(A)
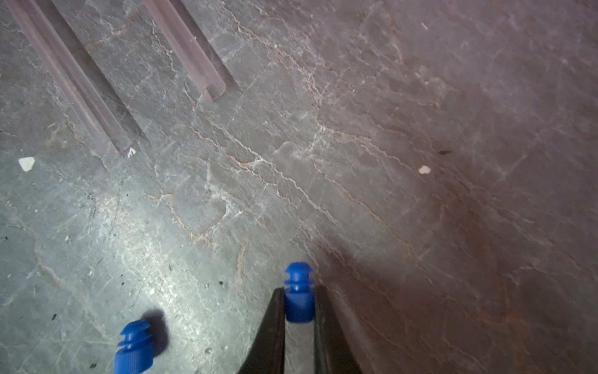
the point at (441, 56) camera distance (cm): 14.7
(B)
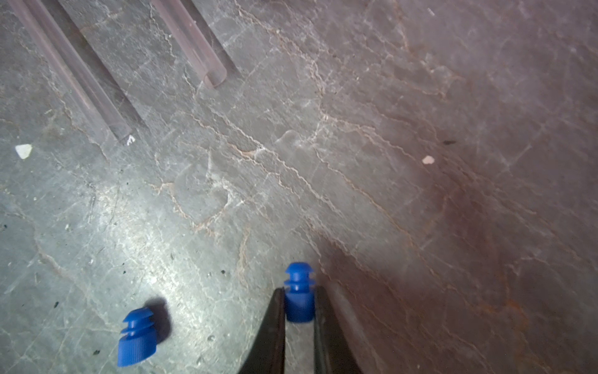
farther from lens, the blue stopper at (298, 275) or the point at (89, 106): point at (89, 106)
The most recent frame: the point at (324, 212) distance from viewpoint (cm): 12.6
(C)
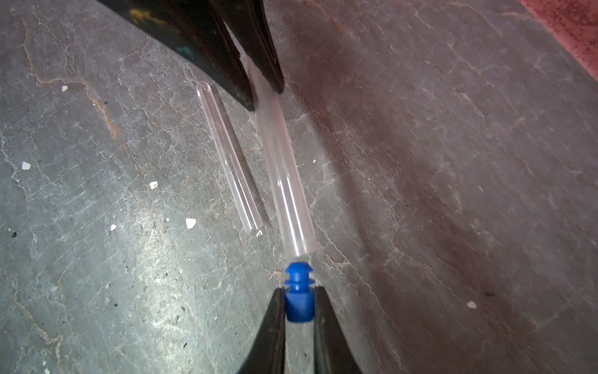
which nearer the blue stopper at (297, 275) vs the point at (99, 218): blue stopper at (297, 275)
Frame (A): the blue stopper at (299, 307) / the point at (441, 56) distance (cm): 17.6
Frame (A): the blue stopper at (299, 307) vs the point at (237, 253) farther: point at (237, 253)
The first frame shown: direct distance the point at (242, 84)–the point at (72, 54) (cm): 11.0
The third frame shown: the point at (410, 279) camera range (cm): 17.4
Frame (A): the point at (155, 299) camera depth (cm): 11.6
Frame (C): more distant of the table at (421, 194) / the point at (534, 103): point at (534, 103)
